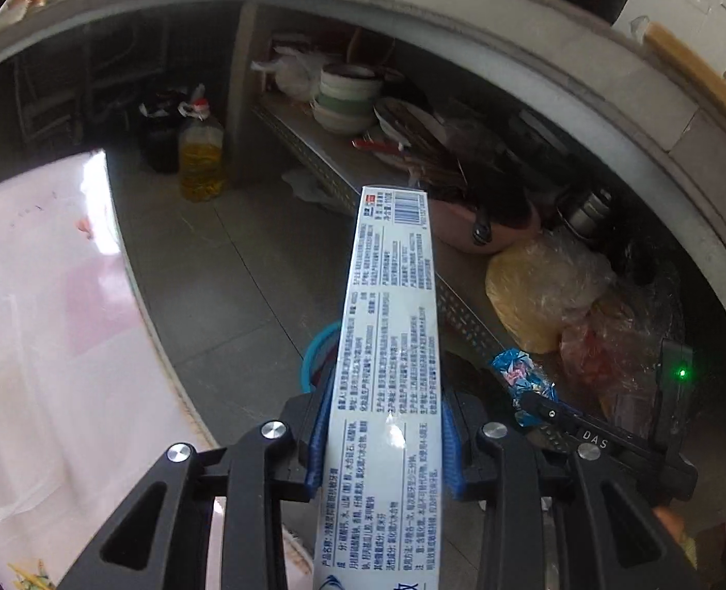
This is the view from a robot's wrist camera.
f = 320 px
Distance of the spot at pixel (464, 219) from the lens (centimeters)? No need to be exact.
approx. 45 cm

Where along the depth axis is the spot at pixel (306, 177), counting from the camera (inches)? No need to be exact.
approx. 42 in

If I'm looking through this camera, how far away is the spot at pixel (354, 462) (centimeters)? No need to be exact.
approx. 8 cm

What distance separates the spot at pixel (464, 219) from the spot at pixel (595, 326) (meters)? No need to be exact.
approx. 0.26 m

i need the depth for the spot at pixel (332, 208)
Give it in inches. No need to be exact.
approx. 41 in

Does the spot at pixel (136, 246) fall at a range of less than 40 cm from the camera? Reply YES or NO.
NO

